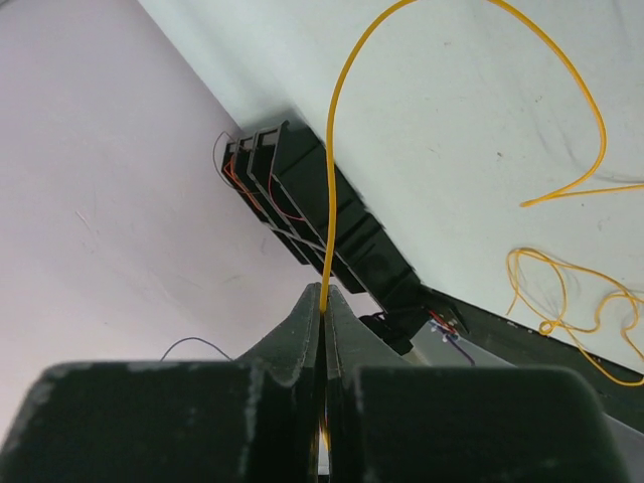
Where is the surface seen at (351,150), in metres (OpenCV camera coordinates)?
(0.029, -0.109, 0.459)

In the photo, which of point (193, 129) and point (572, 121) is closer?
point (572, 121)

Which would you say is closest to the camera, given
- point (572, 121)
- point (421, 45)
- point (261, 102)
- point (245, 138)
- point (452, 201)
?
point (572, 121)

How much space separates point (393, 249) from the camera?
0.59 m

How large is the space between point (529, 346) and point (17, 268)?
82.6 centimetres

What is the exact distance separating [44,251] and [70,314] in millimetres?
127

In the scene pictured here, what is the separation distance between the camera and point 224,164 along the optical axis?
79.9cm

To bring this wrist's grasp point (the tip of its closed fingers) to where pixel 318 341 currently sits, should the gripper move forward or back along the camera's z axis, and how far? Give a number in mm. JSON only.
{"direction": "back", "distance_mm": 58}

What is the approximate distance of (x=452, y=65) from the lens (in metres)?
0.25

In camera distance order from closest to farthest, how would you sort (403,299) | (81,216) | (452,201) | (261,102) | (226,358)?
(452,201) → (261,102) → (403,299) → (81,216) → (226,358)

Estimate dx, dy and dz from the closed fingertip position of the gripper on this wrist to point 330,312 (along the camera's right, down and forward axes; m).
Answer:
(0.002, 0.002, -0.040)

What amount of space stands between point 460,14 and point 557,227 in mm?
167

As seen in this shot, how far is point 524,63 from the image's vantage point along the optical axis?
21.4 cm

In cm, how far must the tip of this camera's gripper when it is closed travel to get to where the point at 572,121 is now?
17.7

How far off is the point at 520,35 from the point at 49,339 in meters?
0.86

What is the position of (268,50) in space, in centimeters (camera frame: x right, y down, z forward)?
(-6.5, -21.5, 43.5)

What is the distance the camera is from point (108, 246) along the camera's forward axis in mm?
742

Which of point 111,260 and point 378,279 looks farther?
point 111,260

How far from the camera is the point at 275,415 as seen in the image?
0.04m

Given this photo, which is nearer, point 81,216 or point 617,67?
point 617,67

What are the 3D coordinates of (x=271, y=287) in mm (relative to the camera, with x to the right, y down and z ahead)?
(-126, 99, 900)

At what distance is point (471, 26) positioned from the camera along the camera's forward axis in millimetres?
222

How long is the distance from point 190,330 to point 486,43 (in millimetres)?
783

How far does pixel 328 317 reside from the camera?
106mm

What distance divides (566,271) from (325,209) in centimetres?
29.2

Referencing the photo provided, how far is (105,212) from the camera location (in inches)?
28.77

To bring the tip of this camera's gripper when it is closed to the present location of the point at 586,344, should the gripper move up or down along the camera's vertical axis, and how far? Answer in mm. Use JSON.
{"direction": "down", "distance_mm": 82}
